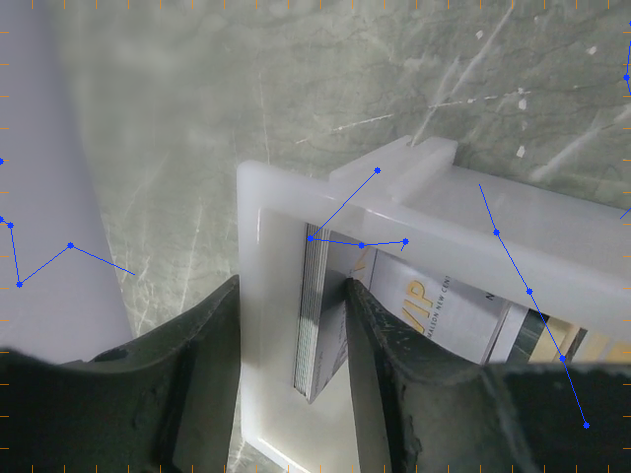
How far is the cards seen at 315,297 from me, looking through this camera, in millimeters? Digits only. 132
